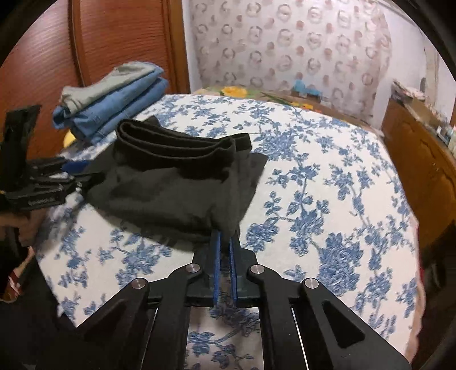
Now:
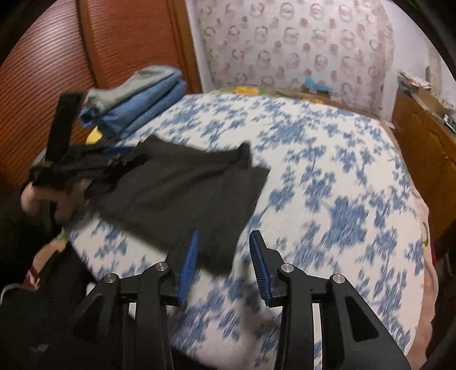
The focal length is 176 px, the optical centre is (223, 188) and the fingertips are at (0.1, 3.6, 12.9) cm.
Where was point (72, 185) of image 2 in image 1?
[29, 210]
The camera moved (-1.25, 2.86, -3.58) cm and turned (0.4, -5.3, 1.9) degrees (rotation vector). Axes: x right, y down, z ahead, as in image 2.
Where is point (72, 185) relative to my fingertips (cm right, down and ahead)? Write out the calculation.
Same point in image 1: (29, 210)
Lens distortion: too large to triangulate
Depth ≈ 17.5 cm
Right of the camera ≈ -20.6 cm
Down from the camera ≈ -0.4 cm
Offset = (right, down, depth) - fingertips = (-20.6, -0.4, 17.5) - (0.1, 3.6, 12.9) = (-20.7, -4.0, 4.6) cm
Between the fingers? no
